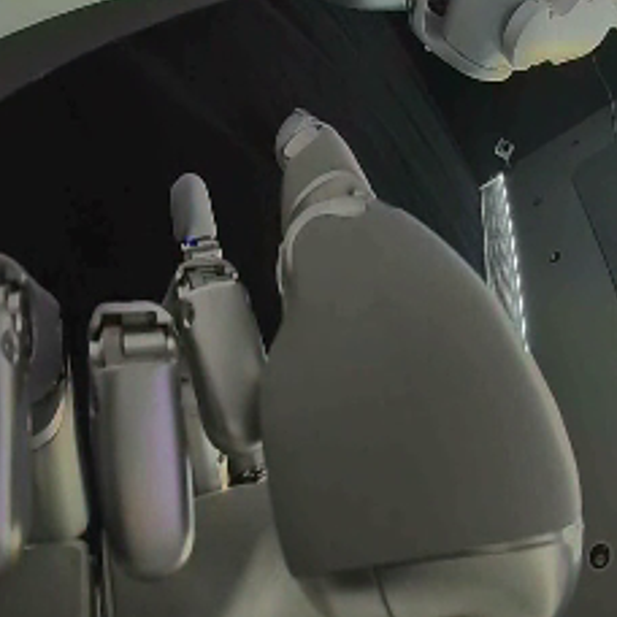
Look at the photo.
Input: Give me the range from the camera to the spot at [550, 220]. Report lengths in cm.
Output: 194 centimetres
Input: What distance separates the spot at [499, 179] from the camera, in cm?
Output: 242 centimetres
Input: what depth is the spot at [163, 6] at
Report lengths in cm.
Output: 37 centimetres
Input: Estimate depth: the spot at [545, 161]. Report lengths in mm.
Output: 2201 millimetres
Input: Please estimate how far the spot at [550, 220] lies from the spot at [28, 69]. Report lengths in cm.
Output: 246 centimetres
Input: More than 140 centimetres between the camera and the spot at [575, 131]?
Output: yes
